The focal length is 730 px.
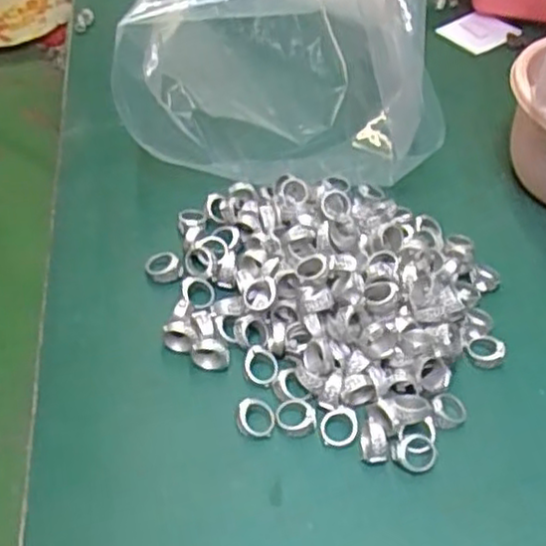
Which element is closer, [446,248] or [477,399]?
[477,399]

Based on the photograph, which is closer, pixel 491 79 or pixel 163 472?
pixel 163 472

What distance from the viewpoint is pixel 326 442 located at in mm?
419

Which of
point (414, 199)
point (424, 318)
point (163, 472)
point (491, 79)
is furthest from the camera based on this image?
point (491, 79)

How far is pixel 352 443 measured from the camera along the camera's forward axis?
0.419 metres

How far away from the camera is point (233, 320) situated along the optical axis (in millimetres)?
458

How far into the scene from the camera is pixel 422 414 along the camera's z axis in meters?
0.426

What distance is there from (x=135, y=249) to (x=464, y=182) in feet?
0.855

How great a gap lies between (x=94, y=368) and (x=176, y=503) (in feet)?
0.324

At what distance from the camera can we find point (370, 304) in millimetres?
444

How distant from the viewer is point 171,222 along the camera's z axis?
519 mm

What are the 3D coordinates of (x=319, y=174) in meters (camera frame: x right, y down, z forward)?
(0.034, -0.073, 0.544)

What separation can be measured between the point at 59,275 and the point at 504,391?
0.969 ft

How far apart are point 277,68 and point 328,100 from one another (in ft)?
0.219

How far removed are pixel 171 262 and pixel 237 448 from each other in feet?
0.451

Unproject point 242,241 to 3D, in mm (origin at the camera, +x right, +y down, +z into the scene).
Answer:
(-22, -22, 503)

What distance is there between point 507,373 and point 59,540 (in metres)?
0.284

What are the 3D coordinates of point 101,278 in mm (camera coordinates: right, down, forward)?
(-114, 4, 483)

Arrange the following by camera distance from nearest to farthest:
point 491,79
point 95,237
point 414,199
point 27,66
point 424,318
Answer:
point 424,318, point 95,237, point 414,199, point 491,79, point 27,66

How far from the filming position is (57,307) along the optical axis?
461mm

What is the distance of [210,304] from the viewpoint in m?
0.466

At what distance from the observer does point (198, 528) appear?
382 millimetres
